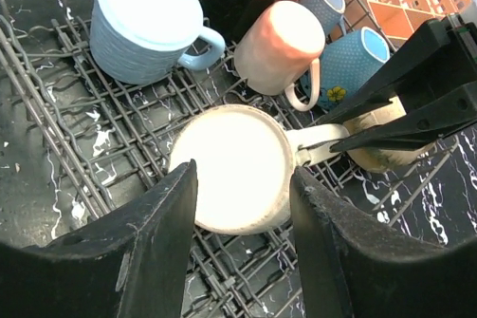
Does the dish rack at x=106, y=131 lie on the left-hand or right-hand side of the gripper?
left
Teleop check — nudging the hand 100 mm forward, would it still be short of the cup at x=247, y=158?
Nope.
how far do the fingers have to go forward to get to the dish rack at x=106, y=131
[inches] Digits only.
6
